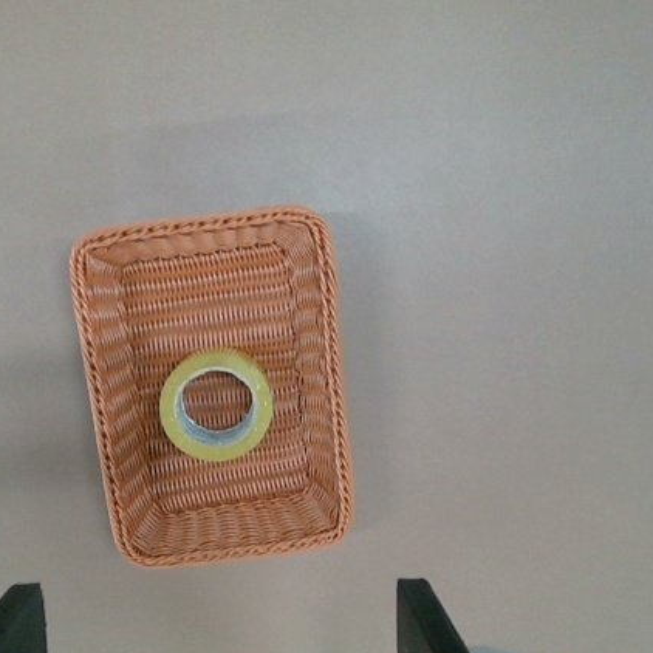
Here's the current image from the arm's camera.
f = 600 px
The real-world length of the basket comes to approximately 34.1cm.
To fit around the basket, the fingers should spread 24.3cm.
